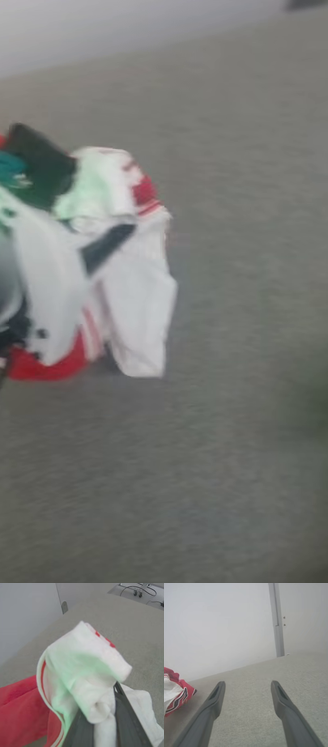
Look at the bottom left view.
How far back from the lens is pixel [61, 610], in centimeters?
Pixel [61, 610] sits about 52.5cm away.
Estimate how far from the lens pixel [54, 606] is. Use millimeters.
483mm.
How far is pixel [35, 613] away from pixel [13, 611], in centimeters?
My estimate is 7.5cm.
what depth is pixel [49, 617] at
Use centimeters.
48.9cm or so.
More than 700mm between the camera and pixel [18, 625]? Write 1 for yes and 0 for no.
0
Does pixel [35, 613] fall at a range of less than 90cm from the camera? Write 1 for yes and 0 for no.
1
